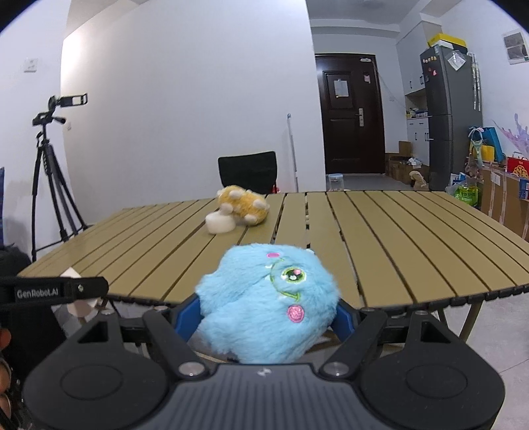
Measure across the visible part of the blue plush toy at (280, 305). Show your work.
Actual span ≈ 7.2 cm
Edge pixels: (198, 297), (337, 312)
Span in the image = √((337 - 198)² + (312 - 297)²) = 140 px
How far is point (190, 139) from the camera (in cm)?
187.1
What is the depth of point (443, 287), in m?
0.233
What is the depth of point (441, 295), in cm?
22.2
